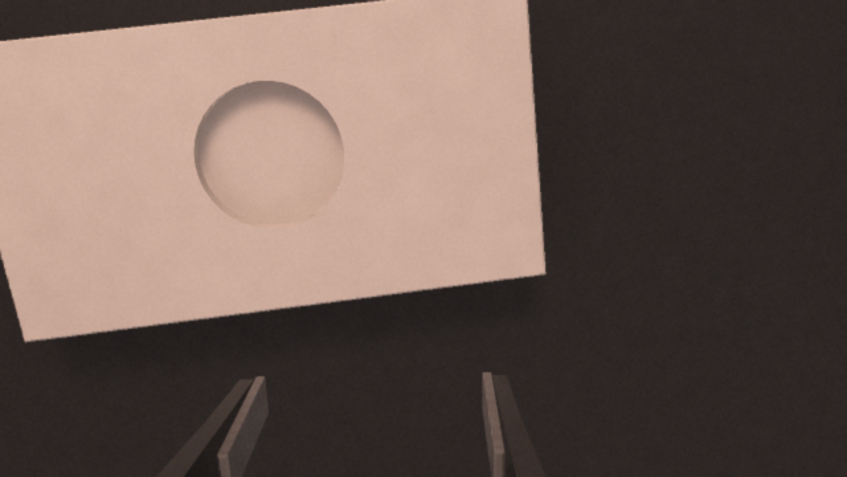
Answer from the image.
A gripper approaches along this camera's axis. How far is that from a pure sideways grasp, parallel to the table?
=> 75°
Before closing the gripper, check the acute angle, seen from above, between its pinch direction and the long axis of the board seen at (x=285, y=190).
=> 5°
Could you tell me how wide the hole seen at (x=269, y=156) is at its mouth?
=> 3.3 cm
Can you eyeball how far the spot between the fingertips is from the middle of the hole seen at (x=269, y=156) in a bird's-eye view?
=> 3.7 cm
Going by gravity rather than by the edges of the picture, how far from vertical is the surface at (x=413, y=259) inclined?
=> 90°
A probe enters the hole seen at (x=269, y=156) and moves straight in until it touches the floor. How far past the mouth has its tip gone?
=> 0.4 cm
